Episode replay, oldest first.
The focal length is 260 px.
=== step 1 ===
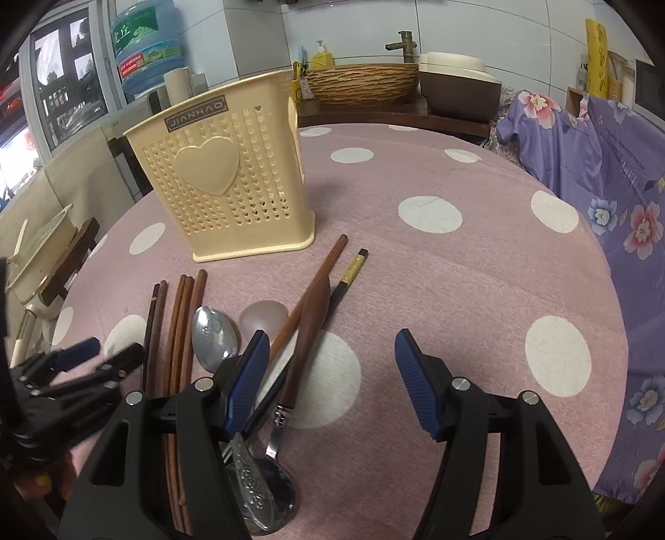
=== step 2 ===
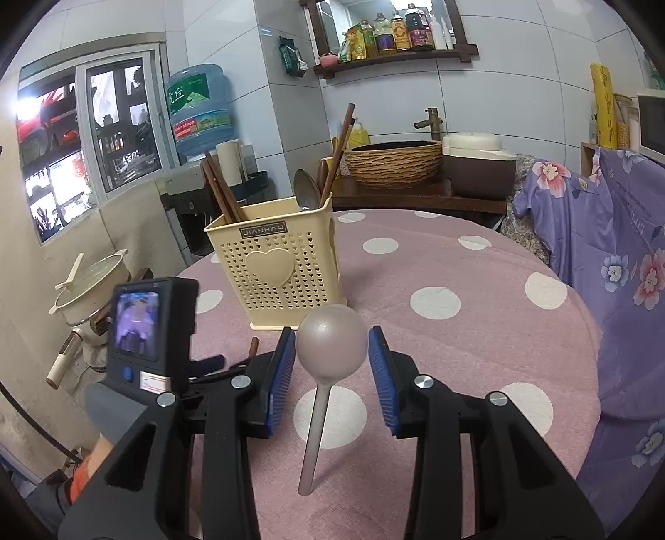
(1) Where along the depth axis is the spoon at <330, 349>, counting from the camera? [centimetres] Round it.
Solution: ~12 cm
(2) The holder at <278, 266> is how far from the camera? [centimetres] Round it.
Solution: ~28 cm
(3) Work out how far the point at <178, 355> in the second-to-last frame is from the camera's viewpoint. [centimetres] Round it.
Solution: ~17 cm
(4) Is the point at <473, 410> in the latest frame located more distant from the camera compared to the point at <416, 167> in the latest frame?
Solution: no
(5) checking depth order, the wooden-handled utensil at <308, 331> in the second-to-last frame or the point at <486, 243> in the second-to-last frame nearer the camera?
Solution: the wooden-handled utensil at <308, 331> in the second-to-last frame
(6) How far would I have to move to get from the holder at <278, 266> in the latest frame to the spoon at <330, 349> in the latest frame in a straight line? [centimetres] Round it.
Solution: ~18 cm
